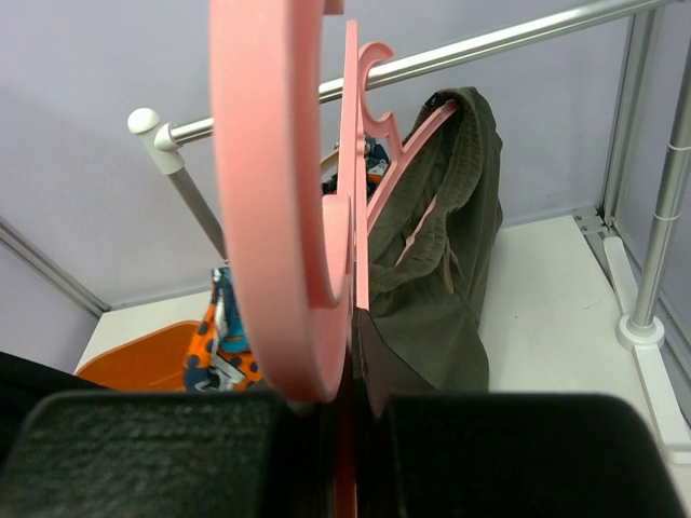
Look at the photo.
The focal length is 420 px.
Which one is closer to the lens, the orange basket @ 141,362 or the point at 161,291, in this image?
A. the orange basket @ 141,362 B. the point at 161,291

A. the orange basket @ 141,362

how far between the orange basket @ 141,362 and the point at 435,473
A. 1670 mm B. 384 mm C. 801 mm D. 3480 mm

C. 801 mm

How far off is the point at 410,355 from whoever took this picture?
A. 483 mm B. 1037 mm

A. 483 mm

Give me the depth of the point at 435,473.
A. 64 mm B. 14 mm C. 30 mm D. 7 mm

C. 30 mm

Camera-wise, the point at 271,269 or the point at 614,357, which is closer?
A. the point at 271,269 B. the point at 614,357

A. the point at 271,269

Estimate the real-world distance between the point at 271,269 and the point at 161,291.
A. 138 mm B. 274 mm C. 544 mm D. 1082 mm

D. 1082 mm

